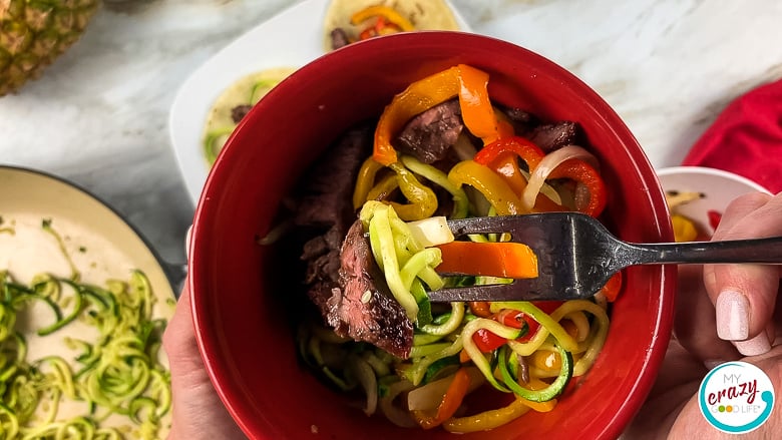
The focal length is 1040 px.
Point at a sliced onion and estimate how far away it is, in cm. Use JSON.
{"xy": [550, 167], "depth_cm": 35.1}
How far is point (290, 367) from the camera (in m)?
0.38
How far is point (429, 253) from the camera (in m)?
0.34
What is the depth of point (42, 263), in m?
0.48
